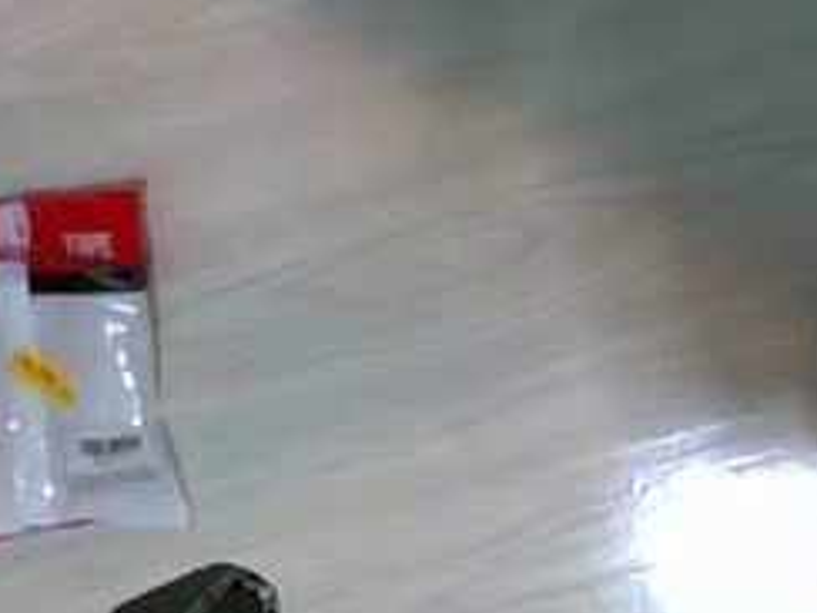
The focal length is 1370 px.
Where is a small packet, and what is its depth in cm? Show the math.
Location: (35, 279)
Opposite edges: (18, 196), (53, 525)
Apparent span = sqrt((53 - 18)^2 + (525 - 196)^2) = 331 px
Actual span: about 15.6 cm
Distance from the camera = focal length * actual span / apparent span = 1370 * 15.6 / 331 = 64.6 cm
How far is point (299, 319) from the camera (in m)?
0.628
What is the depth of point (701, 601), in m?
0.656
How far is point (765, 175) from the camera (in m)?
0.603
